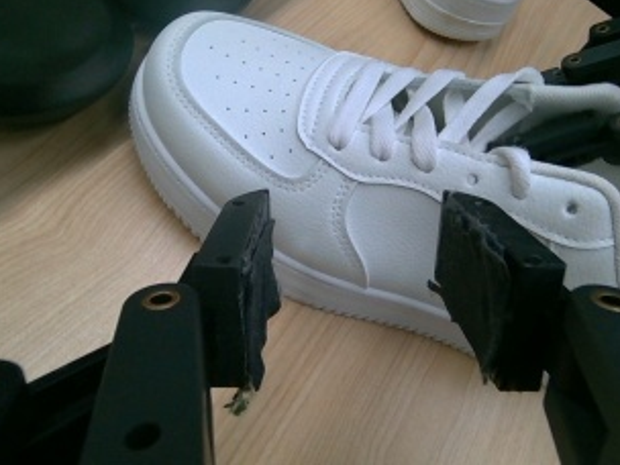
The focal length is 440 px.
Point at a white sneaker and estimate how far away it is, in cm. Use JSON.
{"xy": [278, 113], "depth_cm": 17.0}
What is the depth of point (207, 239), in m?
0.09
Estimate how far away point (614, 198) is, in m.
0.14
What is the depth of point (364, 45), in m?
0.29
